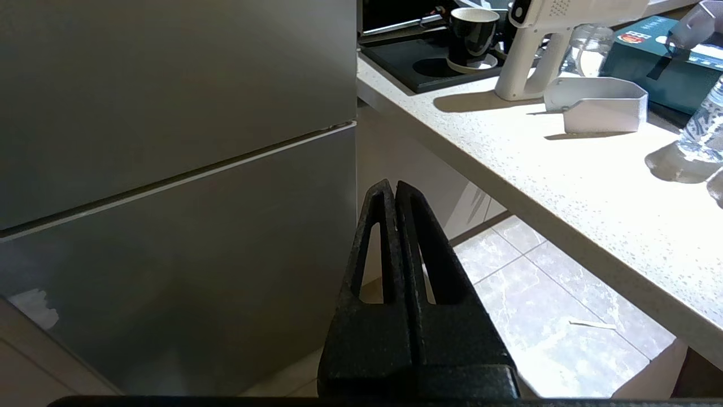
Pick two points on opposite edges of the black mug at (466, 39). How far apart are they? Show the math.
Actual size ≈ 8.2 cm
Edge pixels: (452, 38), (494, 41)
Size in pixels = √((494 - 452)² + (41 - 38)²) = 42 px
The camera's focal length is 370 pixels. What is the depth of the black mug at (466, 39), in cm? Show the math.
Distance from the camera = focal length × actual size / size in pixels = 370 × 8.2 / 42 = 72.2 cm
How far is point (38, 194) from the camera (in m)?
0.484
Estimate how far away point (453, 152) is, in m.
0.571
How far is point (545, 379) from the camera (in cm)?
114.7
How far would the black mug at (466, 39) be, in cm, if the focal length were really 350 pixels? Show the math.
Distance from the camera = focal length × actual size / size in pixels = 350 × 8.2 / 42 = 68.3 cm
